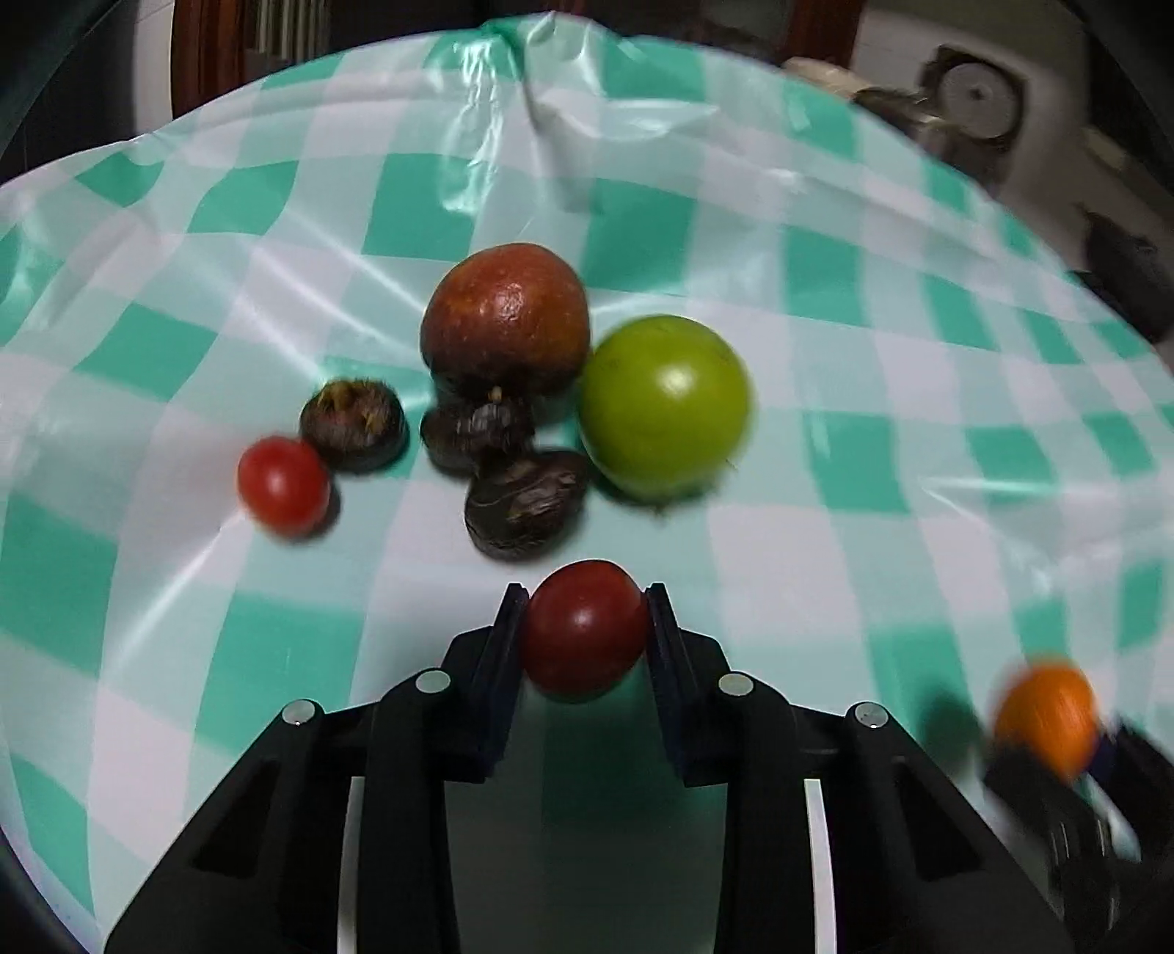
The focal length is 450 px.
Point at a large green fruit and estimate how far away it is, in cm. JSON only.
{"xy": [666, 398], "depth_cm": 13.4}
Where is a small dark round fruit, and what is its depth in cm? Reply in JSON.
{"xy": [585, 627], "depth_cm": 10.0}
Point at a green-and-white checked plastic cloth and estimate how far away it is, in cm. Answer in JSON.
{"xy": [947, 494], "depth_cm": 18.0}
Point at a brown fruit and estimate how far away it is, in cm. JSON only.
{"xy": [503, 323], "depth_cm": 14.0}
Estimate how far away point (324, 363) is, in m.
0.169
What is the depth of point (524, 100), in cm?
16.2
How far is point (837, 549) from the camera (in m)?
0.161
